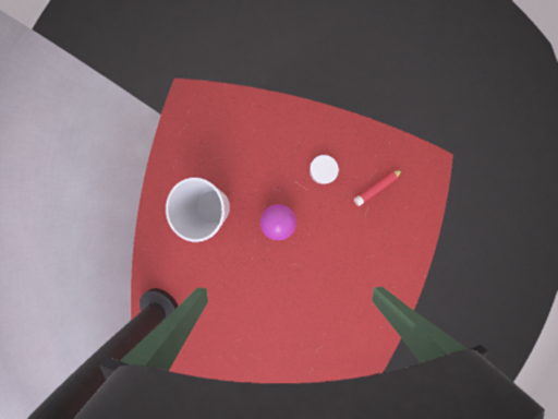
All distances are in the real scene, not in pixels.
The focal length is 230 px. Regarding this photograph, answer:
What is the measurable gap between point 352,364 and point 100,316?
795mm

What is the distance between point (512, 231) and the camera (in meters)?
1.332

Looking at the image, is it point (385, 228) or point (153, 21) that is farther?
point (153, 21)

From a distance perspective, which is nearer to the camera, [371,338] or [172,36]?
[371,338]

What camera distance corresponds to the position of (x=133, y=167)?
0.655 metres

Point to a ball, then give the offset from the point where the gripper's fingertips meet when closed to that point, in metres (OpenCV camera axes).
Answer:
(278, 222), offset (-0.009, -0.037, 0.198)

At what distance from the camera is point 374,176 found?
38.8 cm

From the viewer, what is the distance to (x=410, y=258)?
0.397m

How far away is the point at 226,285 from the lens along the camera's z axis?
398 mm

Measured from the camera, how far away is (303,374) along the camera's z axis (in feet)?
1.349

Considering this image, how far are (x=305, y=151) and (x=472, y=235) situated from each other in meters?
1.771

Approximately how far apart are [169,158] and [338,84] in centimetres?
127.2

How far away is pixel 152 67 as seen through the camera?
1.258 meters

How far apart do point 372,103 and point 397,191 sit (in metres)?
1.166

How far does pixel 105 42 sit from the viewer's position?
123.1 centimetres

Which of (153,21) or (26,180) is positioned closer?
(26,180)

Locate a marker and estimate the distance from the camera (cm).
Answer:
(376, 188), 37.4 cm

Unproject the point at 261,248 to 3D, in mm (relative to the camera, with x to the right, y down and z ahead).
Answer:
(-31, 68, 395)

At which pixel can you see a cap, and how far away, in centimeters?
(324, 169), 37.1 centimeters

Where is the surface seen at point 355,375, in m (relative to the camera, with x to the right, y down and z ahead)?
(0.179, 0.386, 0.413)

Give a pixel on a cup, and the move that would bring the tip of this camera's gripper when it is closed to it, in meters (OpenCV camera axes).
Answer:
(196, 210), offset (-0.152, -0.055, 0.246)
